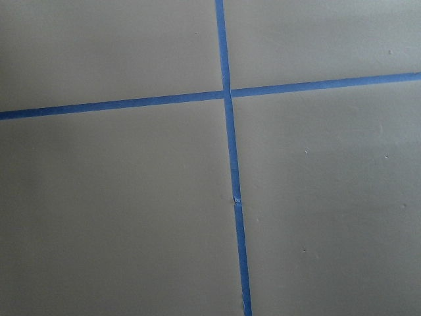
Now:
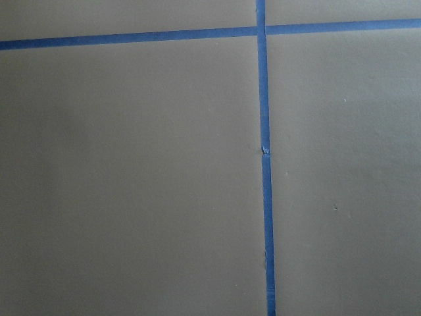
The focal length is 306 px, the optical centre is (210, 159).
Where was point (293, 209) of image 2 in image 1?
[266, 252]
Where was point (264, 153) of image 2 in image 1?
[235, 202]
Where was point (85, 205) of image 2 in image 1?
[74, 257]
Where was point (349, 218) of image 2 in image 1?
[317, 259]
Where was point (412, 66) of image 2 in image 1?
[364, 118]
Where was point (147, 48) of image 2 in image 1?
[126, 113]
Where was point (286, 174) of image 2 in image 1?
[257, 220]
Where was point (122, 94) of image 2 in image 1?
[105, 155]
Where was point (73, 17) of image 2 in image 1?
[59, 89]
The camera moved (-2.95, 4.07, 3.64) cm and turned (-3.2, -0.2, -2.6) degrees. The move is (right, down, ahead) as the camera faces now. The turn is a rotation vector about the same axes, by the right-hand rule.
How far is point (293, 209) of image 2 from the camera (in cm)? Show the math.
Match in image 1: (266, 252)
Lens distortion: small
With the camera's turn undone = (266, 252) rotated by (3.2, 0.2, 2.6) degrees = (262, 236)
Shift in x = 262 - 293 = -31 px
Pixels from centre = 262 - 210 = 52 px
Depth = (focal length * move right - pixels from centre * move ahead) / shift = (306 * (-2.95) - 52 * 3.64) / (-31) = (-902.7 - 189.28) / (-31) = -1091.98 / (-31) = 35.2 cm
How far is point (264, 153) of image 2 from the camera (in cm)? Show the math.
Match in image 1: (235, 202)
Lens distortion: small
With the camera's turn undone = (235, 202) rotated by (3.2, 0.2, 2.6) degrees = (234, 186)
Shift in y = 186 - 153 = 33 px
Pixels from centre = 186 - 159 = 27 px
Depth = (focal length * move down - pixels from centre * move ahead) / shift = (306 * 4.07 - 27 * 3.64) / 33 = (1245.42 - 98.28) / 33 = 1147.14 / 33 = 34.8 cm
